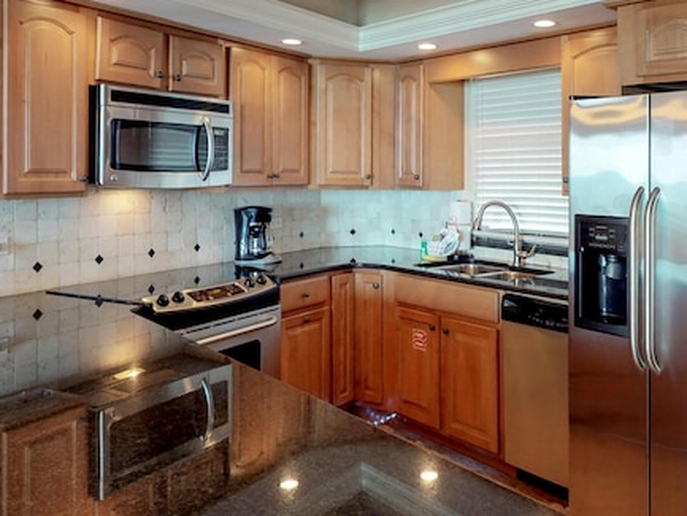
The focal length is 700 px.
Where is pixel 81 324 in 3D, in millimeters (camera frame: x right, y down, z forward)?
(-926, 236, 2456)

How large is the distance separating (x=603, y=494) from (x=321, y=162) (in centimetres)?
248

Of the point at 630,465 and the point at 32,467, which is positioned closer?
the point at 32,467

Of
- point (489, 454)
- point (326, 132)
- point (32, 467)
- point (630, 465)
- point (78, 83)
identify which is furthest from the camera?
point (326, 132)

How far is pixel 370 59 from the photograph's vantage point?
4.33m

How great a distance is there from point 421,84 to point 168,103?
1633 millimetres

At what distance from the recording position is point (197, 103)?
346 centimetres

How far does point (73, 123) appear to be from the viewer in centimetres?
294

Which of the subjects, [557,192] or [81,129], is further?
[557,192]

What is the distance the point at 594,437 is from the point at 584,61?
1.81m

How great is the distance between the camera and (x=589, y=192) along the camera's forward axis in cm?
258

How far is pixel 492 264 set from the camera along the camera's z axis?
411cm

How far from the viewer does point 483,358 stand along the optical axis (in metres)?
3.51

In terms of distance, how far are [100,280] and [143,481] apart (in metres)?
2.57

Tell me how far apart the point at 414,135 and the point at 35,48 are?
2236 millimetres

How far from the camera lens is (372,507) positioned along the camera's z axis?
3.22 ft

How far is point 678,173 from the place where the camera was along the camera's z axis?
2302mm

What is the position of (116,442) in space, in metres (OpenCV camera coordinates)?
(-0.41, 0.33, 1.24)

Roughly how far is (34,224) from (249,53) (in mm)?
1460

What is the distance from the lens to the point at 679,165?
2.30 m

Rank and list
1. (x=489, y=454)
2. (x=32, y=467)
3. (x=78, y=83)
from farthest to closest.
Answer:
(x=489, y=454)
(x=78, y=83)
(x=32, y=467)

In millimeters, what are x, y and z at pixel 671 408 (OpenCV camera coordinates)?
(1106, 508, 2352)

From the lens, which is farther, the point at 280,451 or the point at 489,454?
the point at 489,454
